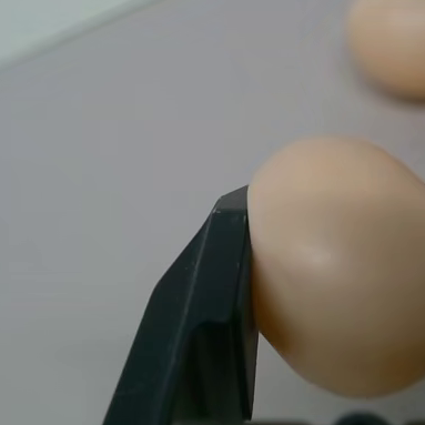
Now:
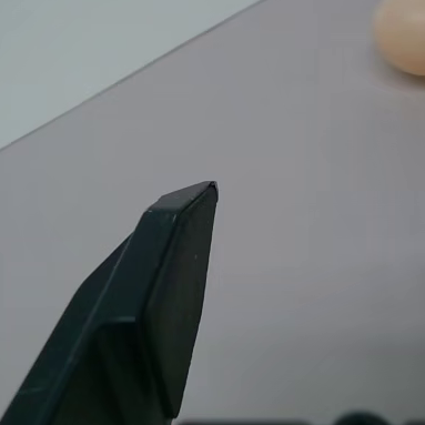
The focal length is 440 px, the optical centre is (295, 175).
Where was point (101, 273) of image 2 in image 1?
on the gripper
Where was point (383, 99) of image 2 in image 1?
[347, 113]
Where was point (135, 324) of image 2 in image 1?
on the gripper
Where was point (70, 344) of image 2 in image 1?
on the gripper
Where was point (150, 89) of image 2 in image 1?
[86, 52]
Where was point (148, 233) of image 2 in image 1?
on the gripper
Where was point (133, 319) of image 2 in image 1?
on the gripper
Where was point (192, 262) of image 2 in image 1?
on the gripper
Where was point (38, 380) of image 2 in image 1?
on the gripper
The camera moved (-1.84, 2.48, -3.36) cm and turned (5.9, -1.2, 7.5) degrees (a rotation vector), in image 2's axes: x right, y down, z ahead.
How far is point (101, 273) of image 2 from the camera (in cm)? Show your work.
Match in image 1: it moves with the camera, so can't triangulate
Estimated depth ≈ 6.7 cm
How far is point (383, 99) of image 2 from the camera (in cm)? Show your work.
Match in image 1: (347, 113)
Lens distortion: small
Corrected for the turn = (347, 113) rotated by (-5.9, 1.2, -7.5) degrees = (350, 152)
Disparity in y = 152 − 99 = 53 px
Pixels from centre = 152 − 175 = -23 px
Depth = (focal length × move down − pixels from centre × move ahead) ÷ disparity = (440 × 2.48 − (-23) × (-3.36)) ÷ 53 = (1091.2 − 77.28) ÷ 53 = 1013.92 ÷ 53 = 19.1 cm
